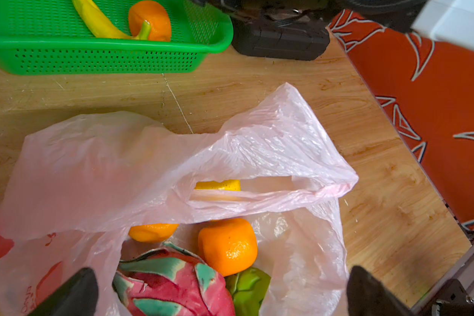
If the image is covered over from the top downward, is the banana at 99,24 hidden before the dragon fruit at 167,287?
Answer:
yes
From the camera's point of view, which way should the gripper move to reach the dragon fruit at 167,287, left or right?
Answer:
left
